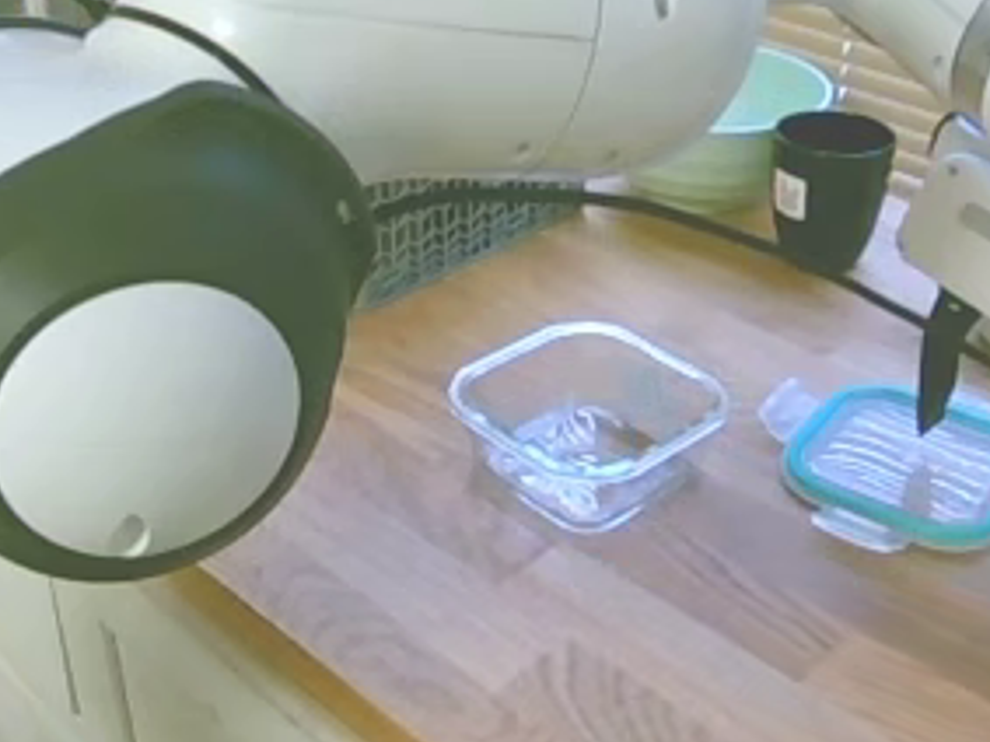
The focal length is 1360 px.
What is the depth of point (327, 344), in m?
0.320
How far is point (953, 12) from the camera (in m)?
0.529
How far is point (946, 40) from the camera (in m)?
0.534
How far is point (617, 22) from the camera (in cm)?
36.3
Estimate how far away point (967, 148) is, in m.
0.669
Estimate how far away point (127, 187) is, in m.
0.294
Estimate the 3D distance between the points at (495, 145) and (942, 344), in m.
0.427
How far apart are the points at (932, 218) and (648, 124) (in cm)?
35.3
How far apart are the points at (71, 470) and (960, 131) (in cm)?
52.1
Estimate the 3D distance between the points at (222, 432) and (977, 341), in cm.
51.7
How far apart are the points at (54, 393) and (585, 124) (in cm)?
16.5
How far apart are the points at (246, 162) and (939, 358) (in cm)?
51.5
